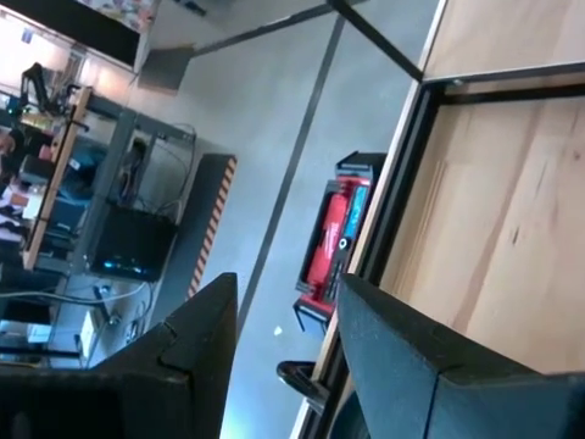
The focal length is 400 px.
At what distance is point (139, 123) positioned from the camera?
3.011 meters

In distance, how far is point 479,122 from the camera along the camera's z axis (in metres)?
0.386

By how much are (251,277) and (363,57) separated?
47.73 inches

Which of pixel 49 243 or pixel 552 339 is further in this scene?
pixel 49 243

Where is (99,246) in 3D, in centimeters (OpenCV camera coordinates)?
(-141.6, 20.0, 276.5)

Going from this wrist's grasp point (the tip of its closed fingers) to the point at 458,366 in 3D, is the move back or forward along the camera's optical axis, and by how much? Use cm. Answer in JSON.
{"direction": "back", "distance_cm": 4.8}

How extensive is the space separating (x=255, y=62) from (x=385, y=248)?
2.537m

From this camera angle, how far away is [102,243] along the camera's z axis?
2771 mm

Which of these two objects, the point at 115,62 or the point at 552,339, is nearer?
the point at 552,339

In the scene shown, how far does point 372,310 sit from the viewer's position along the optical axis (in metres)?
0.083

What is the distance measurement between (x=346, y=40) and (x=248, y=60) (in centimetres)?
99.5

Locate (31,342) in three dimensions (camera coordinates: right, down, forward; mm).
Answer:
(-2593, 1216, 3654)

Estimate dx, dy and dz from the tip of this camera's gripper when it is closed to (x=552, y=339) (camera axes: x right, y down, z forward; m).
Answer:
(0.187, 0.067, 0.190)

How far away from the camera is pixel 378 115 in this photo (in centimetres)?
170.0

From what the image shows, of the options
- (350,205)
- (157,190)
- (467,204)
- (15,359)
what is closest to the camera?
(467,204)

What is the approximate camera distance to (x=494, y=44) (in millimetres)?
343

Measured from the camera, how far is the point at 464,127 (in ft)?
1.296

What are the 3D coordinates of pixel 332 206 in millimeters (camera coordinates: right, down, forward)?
(111, -37, 1157)

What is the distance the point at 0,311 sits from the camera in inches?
131.71

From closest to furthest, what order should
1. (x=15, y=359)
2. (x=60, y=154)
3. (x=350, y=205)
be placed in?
(x=350, y=205)
(x=60, y=154)
(x=15, y=359)

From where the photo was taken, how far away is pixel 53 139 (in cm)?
289.9

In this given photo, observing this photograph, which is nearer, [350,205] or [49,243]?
[350,205]

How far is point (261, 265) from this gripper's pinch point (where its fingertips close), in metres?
1.967

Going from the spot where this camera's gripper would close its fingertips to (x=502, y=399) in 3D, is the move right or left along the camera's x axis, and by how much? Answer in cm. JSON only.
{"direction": "right", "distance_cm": 2.5}

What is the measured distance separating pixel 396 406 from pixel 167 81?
4427 mm

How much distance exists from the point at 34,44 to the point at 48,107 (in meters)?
1.583

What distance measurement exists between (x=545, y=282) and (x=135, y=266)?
2.964m
